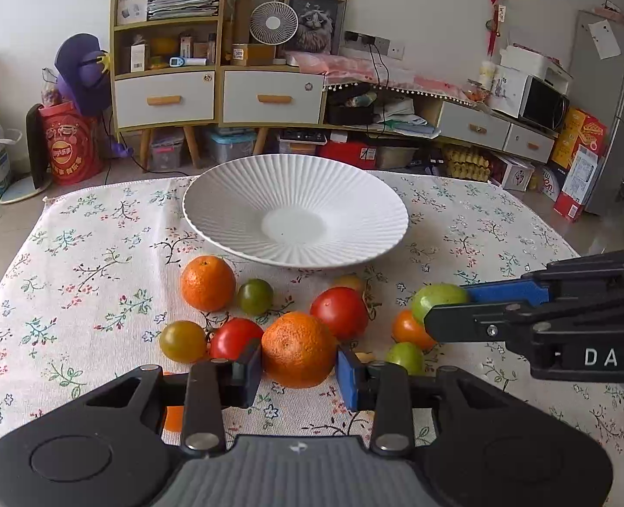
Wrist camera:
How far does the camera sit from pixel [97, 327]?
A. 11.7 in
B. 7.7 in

B. 7.7 in

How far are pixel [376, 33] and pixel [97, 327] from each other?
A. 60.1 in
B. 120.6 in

A. 60.1 in

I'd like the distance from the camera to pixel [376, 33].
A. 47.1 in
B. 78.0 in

A. 47.1 in

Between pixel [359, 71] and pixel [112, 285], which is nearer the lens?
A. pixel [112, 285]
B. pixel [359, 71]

A. pixel [112, 285]

